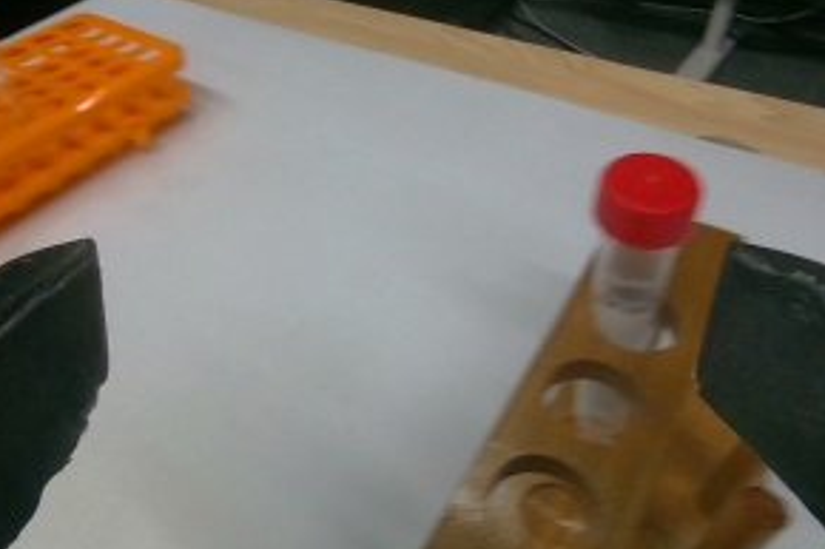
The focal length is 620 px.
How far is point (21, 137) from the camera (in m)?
0.334
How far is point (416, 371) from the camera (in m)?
0.255
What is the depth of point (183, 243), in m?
0.327
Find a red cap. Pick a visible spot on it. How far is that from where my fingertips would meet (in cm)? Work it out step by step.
Where the fingertips would meet: at (386, 265), depth ~ 11.2 cm
Red cap: at (650, 183), depth ~ 13.2 cm
Forward = object depth - fingertip depth = 13.2 - 11.2 = 2.0 cm
Right of the fingertips ~ 5.8 cm
Down from the fingertips ~ -1.6 cm
Total distance = sqrt(forward**2 + right**2 + down**2) = sqrt(2.0**2 + 5.8**2 + (-1.6)**2) = 6.3 cm
